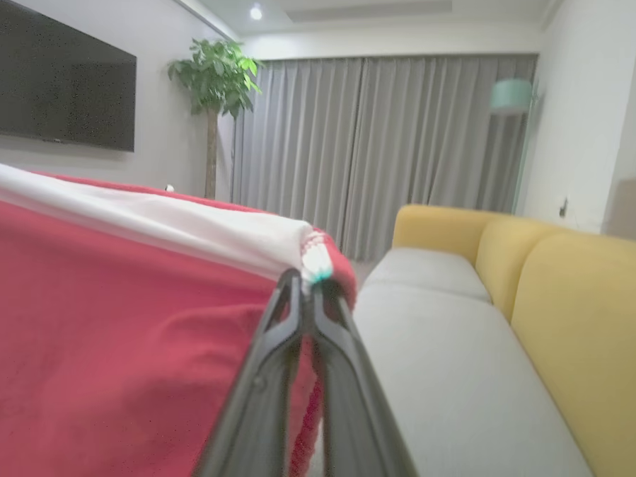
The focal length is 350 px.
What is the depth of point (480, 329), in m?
1.06
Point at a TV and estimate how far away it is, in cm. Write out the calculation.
Position in the image: (34, 81)
Edge pixels: (23, 136), (40, 14)
Apparent size = sqrt((40 - 23)^2 + (136 - 14)^2) = 123 px
Real size: about 71.2 cm
Depth = focal length * real size / apparent size = 350 * 71.2 / 123 = 202.6 cm
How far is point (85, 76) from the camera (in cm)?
226.3
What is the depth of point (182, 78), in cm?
309.5
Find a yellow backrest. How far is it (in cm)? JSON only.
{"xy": [634, 323], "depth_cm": 57.0}
